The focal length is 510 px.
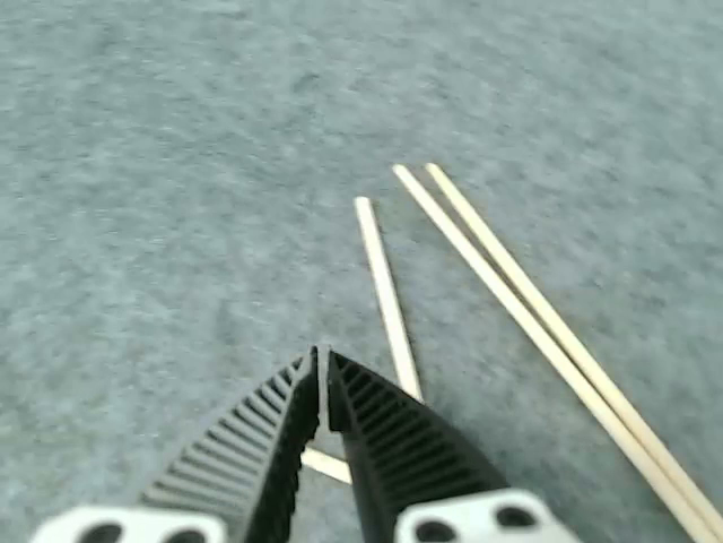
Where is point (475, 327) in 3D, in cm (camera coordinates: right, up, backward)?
(4.3, -2.1, -18.9)

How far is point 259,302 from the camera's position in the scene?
0.198m

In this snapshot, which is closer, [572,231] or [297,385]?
[297,385]

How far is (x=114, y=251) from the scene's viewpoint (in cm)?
21.3

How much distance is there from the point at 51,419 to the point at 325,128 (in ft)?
0.538

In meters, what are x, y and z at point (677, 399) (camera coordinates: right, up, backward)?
(0.106, -0.043, -0.171)

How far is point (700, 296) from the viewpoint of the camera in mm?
190

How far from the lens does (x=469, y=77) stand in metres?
0.256

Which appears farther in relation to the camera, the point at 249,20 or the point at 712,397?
the point at 249,20

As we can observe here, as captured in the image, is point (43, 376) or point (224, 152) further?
point (224, 152)

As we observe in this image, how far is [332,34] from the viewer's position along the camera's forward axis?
277mm

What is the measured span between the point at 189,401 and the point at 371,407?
0.313 ft

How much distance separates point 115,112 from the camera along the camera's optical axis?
25.5 centimetres

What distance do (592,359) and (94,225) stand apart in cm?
20.6

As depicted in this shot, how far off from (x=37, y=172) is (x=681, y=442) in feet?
0.923

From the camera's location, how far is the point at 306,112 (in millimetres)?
249

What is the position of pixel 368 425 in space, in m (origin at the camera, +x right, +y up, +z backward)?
(0.002, -0.031, -0.103)

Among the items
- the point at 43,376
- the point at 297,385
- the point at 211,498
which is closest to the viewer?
the point at 211,498

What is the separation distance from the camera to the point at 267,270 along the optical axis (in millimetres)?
206

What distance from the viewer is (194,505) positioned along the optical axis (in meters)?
0.079

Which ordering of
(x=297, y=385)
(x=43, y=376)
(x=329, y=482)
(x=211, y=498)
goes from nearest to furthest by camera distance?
(x=211, y=498)
(x=297, y=385)
(x=329, y=482)
(x=43, y=376)

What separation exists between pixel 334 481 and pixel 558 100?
0.650 ft

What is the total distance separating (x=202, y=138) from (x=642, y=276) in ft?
0.654
